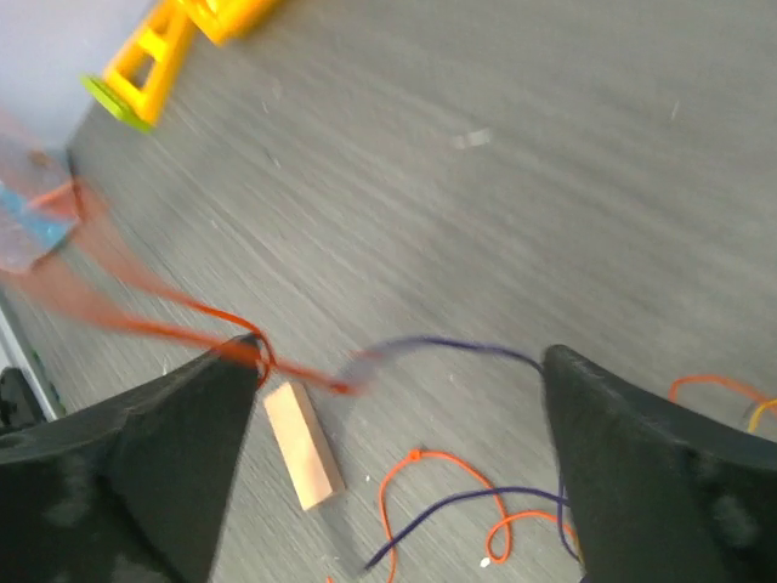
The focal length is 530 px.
distance camera the small wooden block
Tell me briefly. Answer: 12.5 in, roughly.
Roughly how long would you say the small wooden block is? Tell me briefly. Answer: It's 2.9 in long.
Set the gripper width for the small wooden block: how wide is it? Tell me briefly. Answer: Best guess: 1.1 in.
